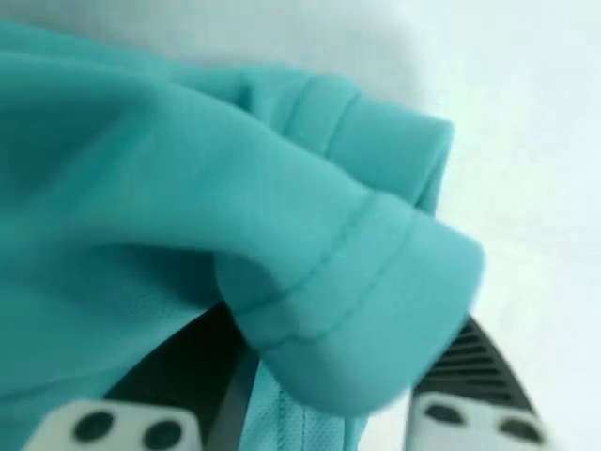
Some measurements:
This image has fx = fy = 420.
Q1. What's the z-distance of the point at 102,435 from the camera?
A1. approximately 7.1cm

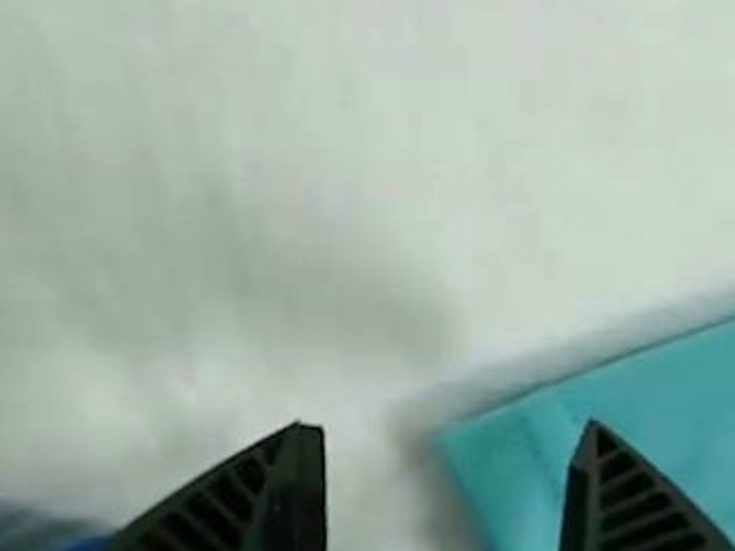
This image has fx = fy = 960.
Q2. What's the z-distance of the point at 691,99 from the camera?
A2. approximately 12.5cm

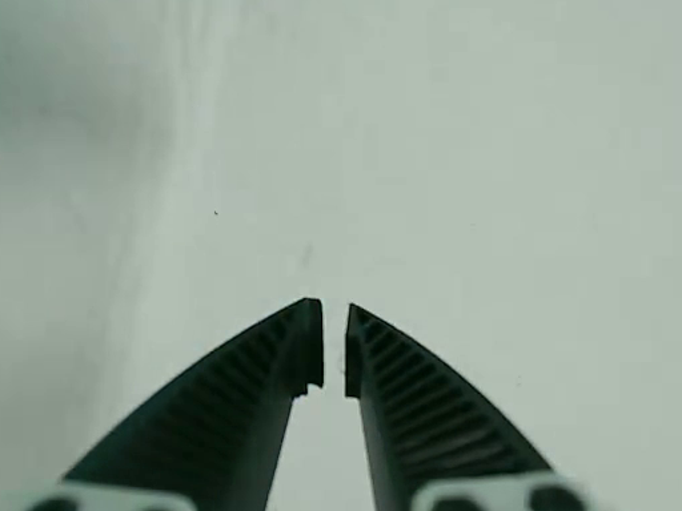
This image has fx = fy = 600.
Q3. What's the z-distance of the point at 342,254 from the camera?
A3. approximately 20.8cm

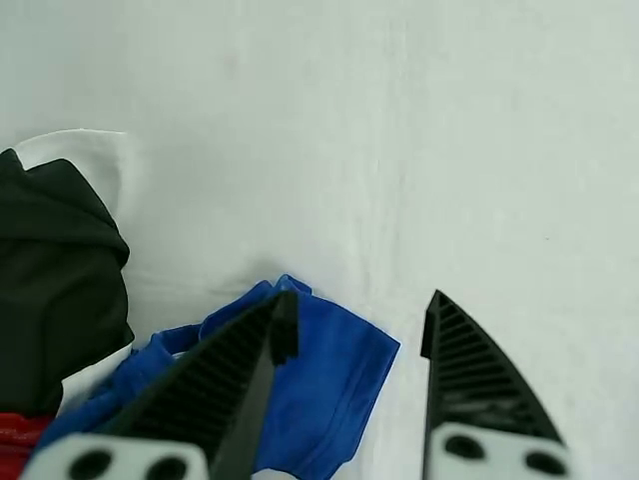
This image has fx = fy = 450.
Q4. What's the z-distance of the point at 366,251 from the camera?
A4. approximately 28.3cm

